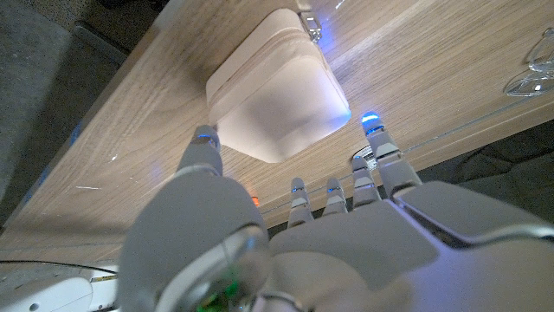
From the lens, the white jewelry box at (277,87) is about 12.7 cm away.
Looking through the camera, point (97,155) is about 21.7 cm away.
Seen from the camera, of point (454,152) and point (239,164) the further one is point (454,152).
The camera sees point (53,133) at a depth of 100.2 cm.
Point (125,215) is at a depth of 37.5 cm.
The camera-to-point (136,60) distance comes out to 14.8 cm.
